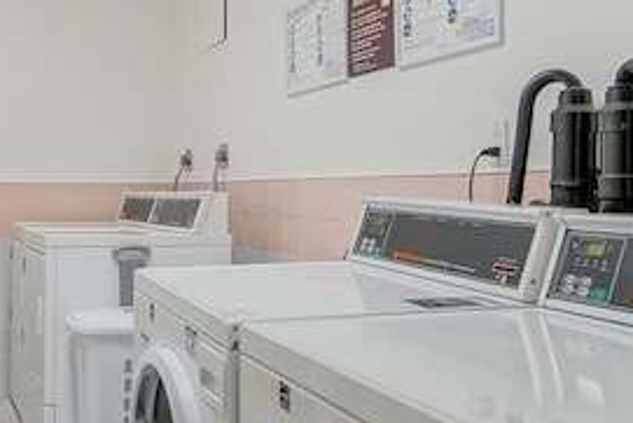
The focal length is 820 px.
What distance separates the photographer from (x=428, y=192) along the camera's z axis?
239 cm

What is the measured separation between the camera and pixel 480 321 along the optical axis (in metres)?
1.40

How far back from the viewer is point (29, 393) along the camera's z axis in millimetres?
3378

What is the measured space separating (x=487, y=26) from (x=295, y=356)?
4.34 feet

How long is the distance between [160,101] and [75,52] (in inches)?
21.1

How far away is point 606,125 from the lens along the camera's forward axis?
1.65m

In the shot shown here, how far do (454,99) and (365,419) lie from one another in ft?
4.88

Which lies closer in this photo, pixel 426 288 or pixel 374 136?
pixel 426 288

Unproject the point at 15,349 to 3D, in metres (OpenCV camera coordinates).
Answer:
(-1.46, 0.67, 3.85)

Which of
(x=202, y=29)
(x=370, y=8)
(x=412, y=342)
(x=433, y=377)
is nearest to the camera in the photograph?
(x=433, y=377)

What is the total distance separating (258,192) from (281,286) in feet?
5.72

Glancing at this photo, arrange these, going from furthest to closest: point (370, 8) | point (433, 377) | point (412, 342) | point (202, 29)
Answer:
point (202, 29), point (370, 8), point (412, 342), point (433, 377)

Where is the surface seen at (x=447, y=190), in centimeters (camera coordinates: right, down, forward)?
(35, -6, 232)

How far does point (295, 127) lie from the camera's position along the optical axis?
320cm

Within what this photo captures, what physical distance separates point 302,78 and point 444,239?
1.41 metres

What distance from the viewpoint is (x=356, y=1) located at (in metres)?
2.73

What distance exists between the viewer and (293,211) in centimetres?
319

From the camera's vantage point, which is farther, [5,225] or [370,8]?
[5,225]

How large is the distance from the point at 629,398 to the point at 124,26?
13.1ft

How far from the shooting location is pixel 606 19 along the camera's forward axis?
72.6 inches

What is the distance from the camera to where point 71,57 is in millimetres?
4354

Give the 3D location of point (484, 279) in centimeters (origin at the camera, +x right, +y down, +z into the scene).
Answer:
(32, 13, 167)

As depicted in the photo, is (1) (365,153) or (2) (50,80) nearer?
(1) (365,153)
